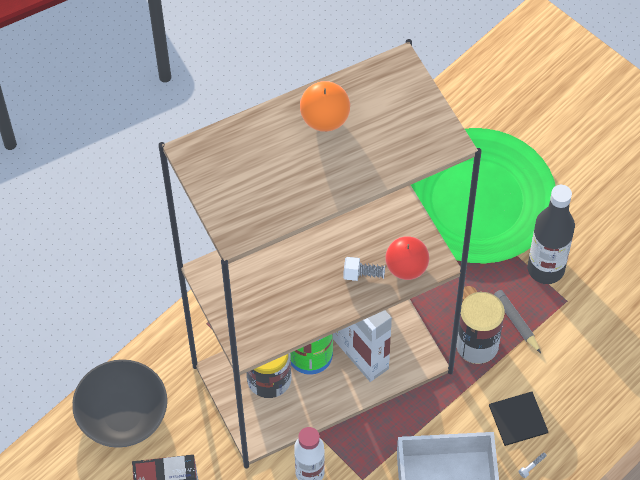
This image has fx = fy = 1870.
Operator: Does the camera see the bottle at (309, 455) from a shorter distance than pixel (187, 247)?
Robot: Yep.
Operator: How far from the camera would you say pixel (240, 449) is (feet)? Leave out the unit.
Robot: 9.2
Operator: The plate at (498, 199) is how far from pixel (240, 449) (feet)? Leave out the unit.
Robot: 2.0
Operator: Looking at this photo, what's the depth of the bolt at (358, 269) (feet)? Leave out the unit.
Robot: 8.4
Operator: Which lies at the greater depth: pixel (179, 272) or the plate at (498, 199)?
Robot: plate at (498, 199)
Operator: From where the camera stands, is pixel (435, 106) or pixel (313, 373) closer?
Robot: pixel (435, 106)
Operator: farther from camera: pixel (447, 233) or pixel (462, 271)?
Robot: pixel (447, 233)
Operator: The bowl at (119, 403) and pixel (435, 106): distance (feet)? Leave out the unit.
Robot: 2.6
